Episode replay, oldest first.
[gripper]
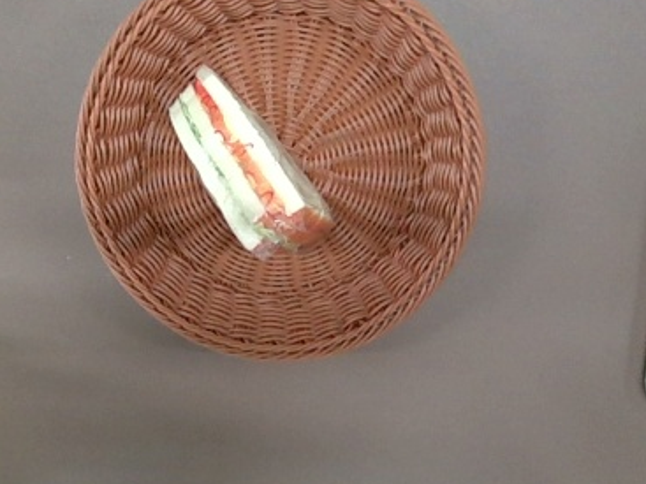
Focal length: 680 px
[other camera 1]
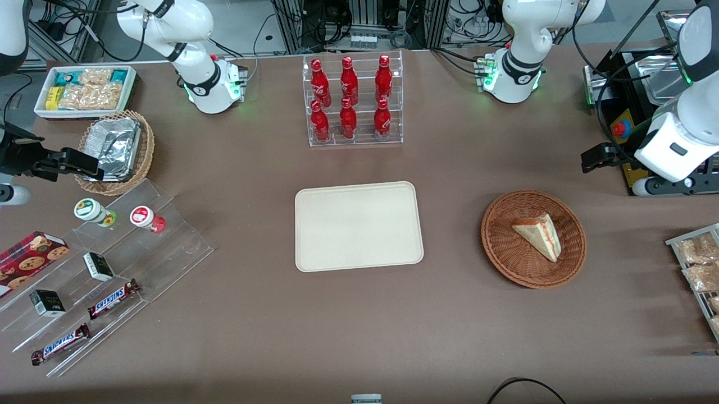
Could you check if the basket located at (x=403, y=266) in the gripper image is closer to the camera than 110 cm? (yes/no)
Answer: yes
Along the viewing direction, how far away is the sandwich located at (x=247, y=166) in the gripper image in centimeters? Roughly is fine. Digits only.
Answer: 45
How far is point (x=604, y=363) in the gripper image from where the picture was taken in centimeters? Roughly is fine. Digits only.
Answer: 60
